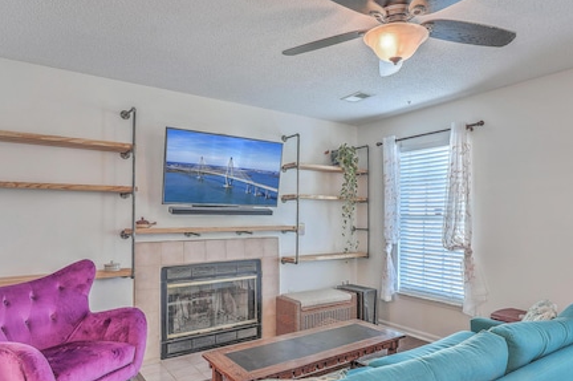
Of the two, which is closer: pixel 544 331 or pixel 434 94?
pixel 544 331

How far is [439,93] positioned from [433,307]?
213cm

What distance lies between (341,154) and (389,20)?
2.62 meters

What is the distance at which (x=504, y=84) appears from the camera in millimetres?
3457

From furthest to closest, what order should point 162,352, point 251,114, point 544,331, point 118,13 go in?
point 251,114 → point 162,352 → point 118,13 → point 544,331

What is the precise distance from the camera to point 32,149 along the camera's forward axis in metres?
3.27

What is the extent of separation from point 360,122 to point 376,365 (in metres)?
3.55

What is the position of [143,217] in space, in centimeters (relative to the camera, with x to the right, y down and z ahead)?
(-126, 25, 369)

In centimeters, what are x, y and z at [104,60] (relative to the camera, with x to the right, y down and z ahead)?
(-134, -95, 319)

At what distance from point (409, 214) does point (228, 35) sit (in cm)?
268

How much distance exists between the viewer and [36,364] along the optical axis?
2.05 metres

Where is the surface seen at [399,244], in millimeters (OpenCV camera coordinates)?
(1286, 618, 4441)

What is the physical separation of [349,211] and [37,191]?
3115 millimetres

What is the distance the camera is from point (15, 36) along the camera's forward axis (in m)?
2.83

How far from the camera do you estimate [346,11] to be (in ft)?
7.59

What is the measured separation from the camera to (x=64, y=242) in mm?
3322

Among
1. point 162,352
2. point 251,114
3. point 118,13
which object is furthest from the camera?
point 251,114

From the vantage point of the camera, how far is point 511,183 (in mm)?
3427

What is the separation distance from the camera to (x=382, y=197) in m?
4.64

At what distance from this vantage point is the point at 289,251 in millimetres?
4496

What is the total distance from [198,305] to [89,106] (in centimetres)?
199

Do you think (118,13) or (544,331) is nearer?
(544,331)

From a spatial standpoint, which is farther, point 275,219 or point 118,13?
point 275,219
